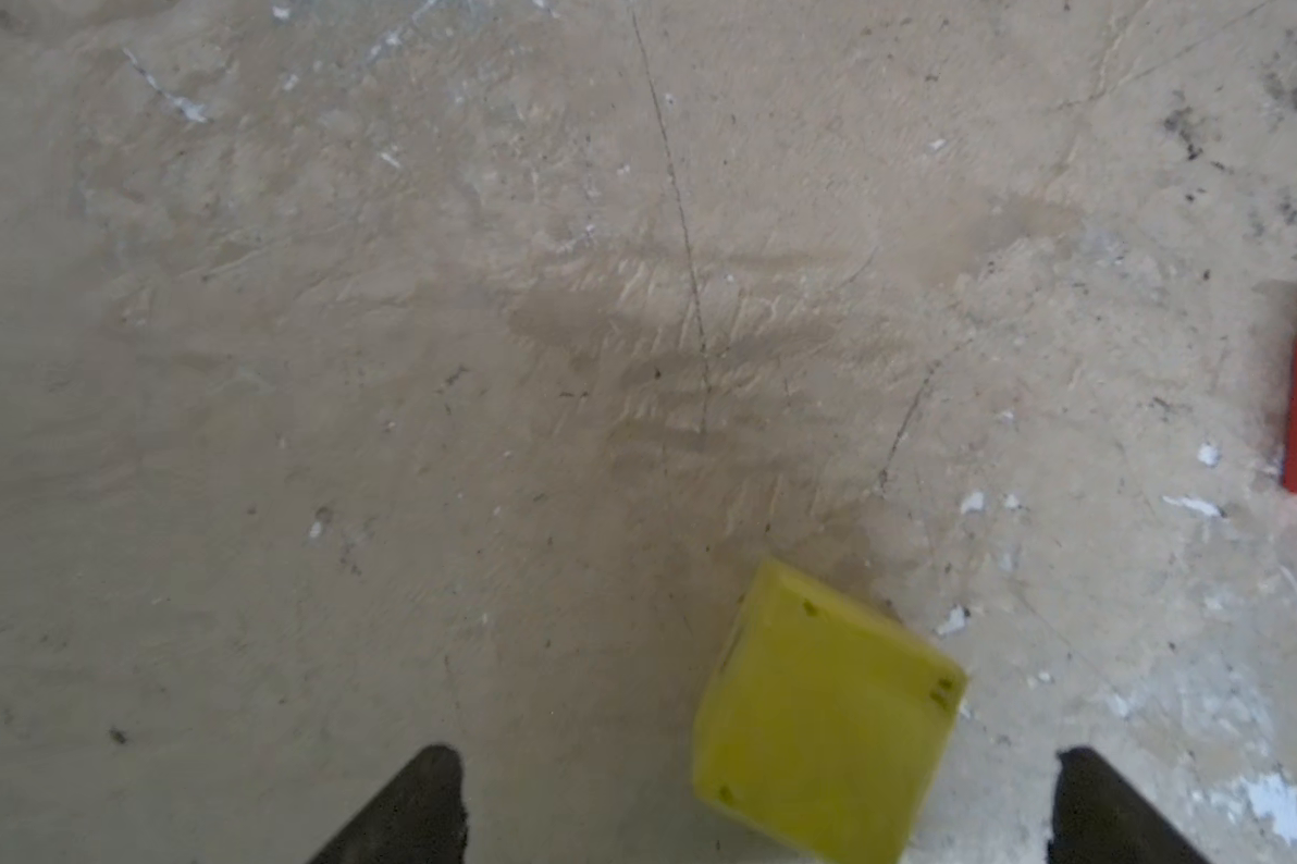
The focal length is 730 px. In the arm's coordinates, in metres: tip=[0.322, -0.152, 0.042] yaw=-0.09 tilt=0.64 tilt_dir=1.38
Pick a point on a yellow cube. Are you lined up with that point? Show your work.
Yellow cube: at (825, 717)
Going straight down, the gripper lands at: (750, 795)
Offset right in the image ≈ 0.010 m
Offset up in the image ≈ 0.009 m
Image right, in the arm's axes = (cos(yaw), sin(yaw)) = (cos(-0.09), sin(-0.09)) = (0.996, -0.090)
Image up, in the arm's axes = (-sin(yaw), cos(yaw)) = (0.090, 0.996)
Move = offset right * image right + offset up * image up = 0.010 * (0.996, -0.090) + 0.009 * (0.090, 0.996) = (0.011, 0.008) m
Goal = tip + move = (0.322, -0.152) + (0.011, 0.008) = (0.333, -0.144) m
Length of the move = sqrt(0.011^2 + 0.008^2) = 0.014 m
Lined up (within 0.02 m)? 0.014 < 0.02, so yes
